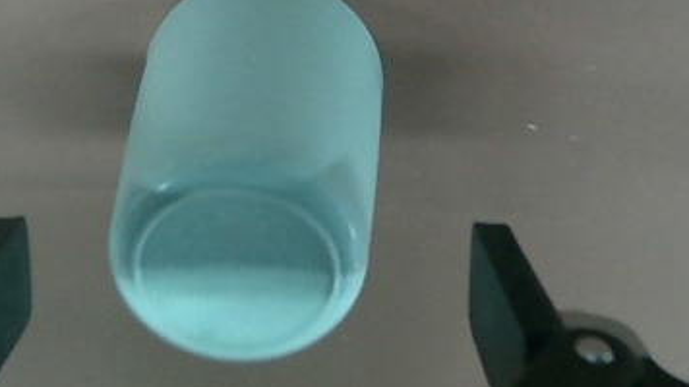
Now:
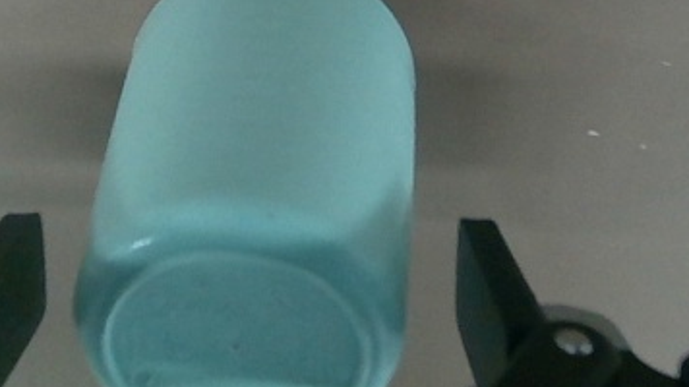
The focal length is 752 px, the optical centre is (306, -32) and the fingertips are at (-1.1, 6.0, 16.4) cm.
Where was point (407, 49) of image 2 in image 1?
[375, 50]
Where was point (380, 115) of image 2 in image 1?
[351, 97]
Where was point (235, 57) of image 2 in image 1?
[235, 51]
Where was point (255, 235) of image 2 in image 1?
[252, 176]
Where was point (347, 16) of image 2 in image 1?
[325, 22]
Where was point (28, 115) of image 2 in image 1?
[55, 104]
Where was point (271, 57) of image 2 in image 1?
[264, 51]
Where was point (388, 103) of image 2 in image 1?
[358, 90]
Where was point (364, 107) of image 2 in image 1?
[338, 90]
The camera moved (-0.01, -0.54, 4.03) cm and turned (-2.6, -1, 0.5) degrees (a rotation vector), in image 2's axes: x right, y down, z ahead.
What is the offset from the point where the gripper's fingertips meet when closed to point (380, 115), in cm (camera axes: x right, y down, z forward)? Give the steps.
In image 1: (351, 97)
Lens distortion: small
Corrected for the turn = (351, 97) rotated by (2.6, 1, -0.5) degrees = (365, 62)
Shift in y = 62 - 115 = -53 px
Pixels from centre = 62 - (-32) = 94 px
Depth = (focal length · move down - pixels from centre · move ahead) / shift = (752 · (-0.54) - 94 · 4.03) / (-53) = (-406.08 - 378.82) / (-53) = -784.9 / (-53) = 14.8 cm
Right of the camera = (x - centre x) · depth / focal length = (380 - 306) · 14.8 / 752 = 1.5 cm
Down from the camera = (y - centre y) · depth / focal length = (115 - (-32)) · 14.8 / 752 = 2.9 cm
Offset = (right, down, depth) - fingertips = (1.5, 2.9, 14.8) - (-1.1, 6.0, 16.4) = (2.6, -3.1, -1.6) cm
Between the fingers? no
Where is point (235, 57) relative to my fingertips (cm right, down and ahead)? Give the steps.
In image 1: (235, 51)
Lens distortion: small
Corrected for the turn = (235, 51) rotated by (2.6, 1, -0.5) degrees = (249, 17)
Shift in y = 17 - 57 = -40 px
Pixels from centre = 17 - (-32) = 49 px
Depth = (focal length · move down - pixels from centre · move ahead) / shift = (752 · (-0.54) - 49 · 4.03) / (-40) = (-406.08 - 197.47) / (-40) = -603.55 / (-40) = 15.1 cm
Right of the camera = (x - centre x) · depth / focal length = (235 - 306) · 15.1 / 752 = -1.4 cm
Down from the camera = (y - centre y) · depth / focal length = (57 - (-32)) · 15.1 / 752 = 1.8 cm
Offset = (right, down, depth) - fingertips = (-1.4, 1.8, 15.1) - (-1.1, 6.0, 16.4) = (-0.3, -4.2, -1.3) cm
Between the fingers? no
